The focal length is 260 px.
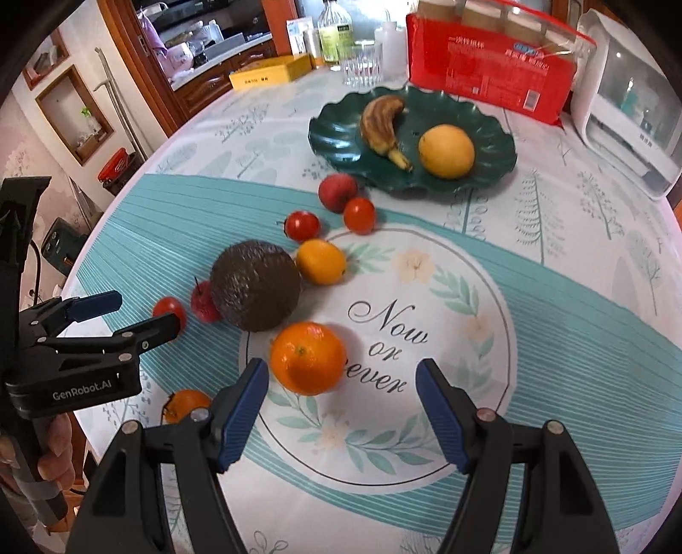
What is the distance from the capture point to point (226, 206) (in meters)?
0.25

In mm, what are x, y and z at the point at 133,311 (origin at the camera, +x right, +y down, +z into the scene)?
(-225, 19, 214)

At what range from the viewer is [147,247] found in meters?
0.25

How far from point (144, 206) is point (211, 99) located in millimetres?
1266

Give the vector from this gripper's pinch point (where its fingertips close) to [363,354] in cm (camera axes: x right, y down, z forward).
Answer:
(1.3, 0.5, 4.2)

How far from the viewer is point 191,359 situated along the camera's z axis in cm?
18.5

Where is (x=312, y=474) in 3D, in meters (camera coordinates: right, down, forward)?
(-0.019, 0.119, 0.140)

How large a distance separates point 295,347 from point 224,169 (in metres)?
0.27

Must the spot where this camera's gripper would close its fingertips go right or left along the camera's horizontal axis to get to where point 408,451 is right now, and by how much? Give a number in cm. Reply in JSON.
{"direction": "right", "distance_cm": 4.1}

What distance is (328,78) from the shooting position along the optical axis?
1.302 ft

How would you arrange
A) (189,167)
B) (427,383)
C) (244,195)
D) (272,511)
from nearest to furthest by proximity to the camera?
(427,383) → (272,511) → (244,195) → (189,167)

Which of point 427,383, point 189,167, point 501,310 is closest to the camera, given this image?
point 427,383

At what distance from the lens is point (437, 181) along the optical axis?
0.715 ft

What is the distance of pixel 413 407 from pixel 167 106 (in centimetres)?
141.0

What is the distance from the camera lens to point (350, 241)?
0.21 meters

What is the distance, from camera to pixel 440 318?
17.4 cm

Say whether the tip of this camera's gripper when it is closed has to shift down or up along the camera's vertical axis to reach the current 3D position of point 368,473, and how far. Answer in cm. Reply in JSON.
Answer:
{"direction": "down", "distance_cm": 7.9}

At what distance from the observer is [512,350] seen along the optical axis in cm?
15.6

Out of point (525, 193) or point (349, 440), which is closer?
point (349, 440)

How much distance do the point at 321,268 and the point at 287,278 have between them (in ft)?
0.10

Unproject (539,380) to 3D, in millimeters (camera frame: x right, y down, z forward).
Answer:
(145, 64, 143)

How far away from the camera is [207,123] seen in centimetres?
38.2

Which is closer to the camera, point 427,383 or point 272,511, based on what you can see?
point 427,383

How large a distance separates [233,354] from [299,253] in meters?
0.09

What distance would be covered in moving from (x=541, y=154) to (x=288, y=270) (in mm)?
363

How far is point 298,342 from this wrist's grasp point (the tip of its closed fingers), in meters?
0.03

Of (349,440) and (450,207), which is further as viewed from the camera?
(450,207)
